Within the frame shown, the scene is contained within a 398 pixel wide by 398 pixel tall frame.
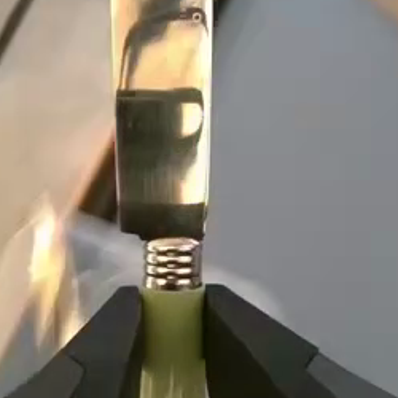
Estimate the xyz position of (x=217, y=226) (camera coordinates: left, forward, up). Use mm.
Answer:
(-9, 308, -17)

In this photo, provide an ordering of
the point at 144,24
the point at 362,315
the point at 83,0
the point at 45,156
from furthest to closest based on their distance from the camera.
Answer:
the point at 83,0, the point at 45,156, the point at 362,315, the point at 144,24

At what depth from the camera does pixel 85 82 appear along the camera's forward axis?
1.582 metres

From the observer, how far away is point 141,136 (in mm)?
95

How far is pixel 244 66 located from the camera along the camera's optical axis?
0.340 meters

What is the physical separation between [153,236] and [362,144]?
0.743ft

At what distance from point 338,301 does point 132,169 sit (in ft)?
0.671

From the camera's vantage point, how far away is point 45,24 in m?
1.734

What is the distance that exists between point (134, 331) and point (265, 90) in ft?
0.879

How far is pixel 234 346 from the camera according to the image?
8.1cm

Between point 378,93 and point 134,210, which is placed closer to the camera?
point 134,210

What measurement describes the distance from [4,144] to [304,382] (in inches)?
66.29

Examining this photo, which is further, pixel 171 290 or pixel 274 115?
pixel 274 115

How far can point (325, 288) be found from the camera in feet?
0.912

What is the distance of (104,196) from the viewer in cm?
32.7

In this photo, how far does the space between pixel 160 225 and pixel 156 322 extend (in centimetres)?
1.8

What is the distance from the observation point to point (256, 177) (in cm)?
31.1

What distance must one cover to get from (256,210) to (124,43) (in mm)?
217

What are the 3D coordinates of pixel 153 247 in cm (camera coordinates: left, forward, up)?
(0.9, 9.8, -0.9)

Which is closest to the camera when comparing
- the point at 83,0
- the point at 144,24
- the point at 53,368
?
the point at 53,368

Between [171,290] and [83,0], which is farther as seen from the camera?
[83,0]

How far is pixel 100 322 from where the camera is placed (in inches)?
3.30

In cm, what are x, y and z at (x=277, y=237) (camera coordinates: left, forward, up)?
(-4.2, 29.5, -2.2)
